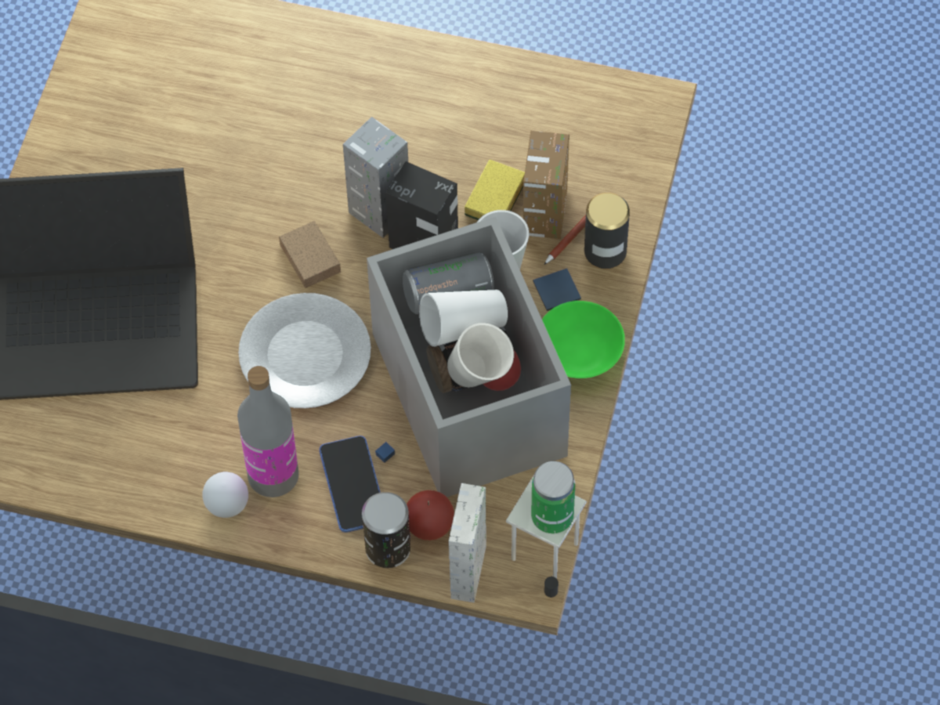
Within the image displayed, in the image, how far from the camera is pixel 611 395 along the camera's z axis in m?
4.25

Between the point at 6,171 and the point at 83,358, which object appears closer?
the point at 83,358

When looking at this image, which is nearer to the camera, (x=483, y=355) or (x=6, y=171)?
(x=483, y=355)

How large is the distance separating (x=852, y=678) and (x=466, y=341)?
104.3 centimetres

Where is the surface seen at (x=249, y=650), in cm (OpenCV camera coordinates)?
(-30.0, 40.6, 386.8)

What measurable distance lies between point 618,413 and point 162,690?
122.6 centimetres

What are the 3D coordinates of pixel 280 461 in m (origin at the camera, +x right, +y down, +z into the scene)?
(-0.273, 0.157, 4.087)

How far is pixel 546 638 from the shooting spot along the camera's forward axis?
4.76 meters

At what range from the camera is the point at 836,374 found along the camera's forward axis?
500.3 centimetres

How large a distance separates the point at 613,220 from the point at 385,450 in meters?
0.49

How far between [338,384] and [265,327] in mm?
150

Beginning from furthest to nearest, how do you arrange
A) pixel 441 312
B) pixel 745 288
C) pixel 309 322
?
1. pixel 745 288
2. pixel 309 322
3. pixel 441 312

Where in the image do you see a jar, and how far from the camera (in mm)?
[553, 497], 3894 mm

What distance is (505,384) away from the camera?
415.1 centimetres

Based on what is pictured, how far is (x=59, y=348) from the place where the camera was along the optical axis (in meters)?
4.29

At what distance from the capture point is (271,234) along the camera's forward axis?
4399mm

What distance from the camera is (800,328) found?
504.9 cm

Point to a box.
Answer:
(372, 171)

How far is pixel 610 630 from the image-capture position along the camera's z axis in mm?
4765
